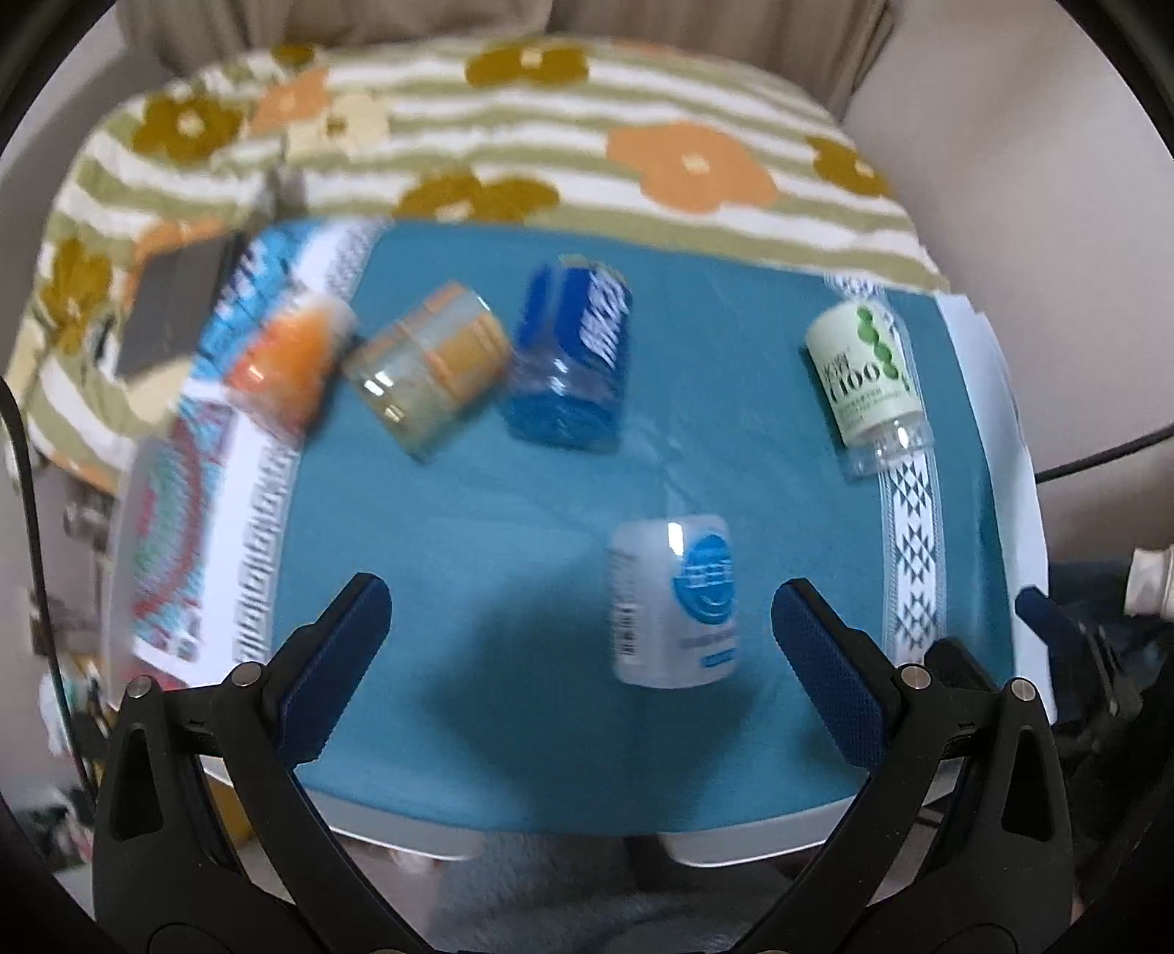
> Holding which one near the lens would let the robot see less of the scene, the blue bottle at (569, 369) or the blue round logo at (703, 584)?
the blue bottle
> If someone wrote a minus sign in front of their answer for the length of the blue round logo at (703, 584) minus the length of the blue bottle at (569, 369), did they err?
no
